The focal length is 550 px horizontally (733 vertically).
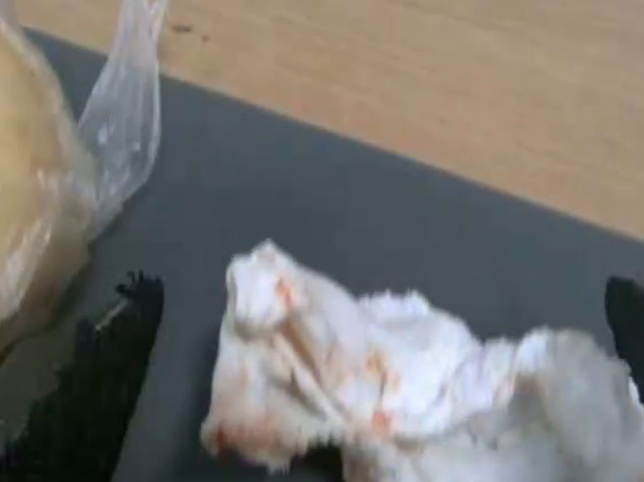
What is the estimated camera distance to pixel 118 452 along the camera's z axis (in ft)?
0.328

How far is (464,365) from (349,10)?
0.555ft

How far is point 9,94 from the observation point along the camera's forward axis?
0.116m

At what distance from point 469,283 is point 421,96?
7.8 cm

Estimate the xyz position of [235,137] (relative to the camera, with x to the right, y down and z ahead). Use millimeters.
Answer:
(-28, -25, 182)

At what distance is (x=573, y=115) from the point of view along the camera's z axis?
22.0cm

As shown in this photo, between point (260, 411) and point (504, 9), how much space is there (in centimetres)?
22.6

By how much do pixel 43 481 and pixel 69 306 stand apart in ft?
0.206

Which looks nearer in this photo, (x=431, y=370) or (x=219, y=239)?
(x=431, y=370)

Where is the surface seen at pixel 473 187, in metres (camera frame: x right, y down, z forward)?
(0.050, -0.013, 0.182)

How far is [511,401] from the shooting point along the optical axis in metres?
0.110

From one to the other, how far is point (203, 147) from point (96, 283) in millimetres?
52

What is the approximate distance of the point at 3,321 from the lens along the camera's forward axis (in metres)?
0.117

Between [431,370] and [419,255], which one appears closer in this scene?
[431,370]

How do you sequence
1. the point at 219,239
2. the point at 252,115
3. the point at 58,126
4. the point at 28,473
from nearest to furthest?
1. the point at 28,473
2. the point at 58,126
3. the point at 219,239
4. the point at 252,115

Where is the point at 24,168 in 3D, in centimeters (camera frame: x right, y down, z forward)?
(-6.1, -1.1, 11.7)

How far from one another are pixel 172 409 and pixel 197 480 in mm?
15

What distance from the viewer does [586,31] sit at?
271mm

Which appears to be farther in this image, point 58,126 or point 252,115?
point 252,115

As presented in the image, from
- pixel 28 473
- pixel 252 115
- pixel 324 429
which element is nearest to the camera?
pixel 28 473

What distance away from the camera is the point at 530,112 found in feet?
0.711

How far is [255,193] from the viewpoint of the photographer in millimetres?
168

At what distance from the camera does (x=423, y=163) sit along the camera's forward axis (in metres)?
0.186
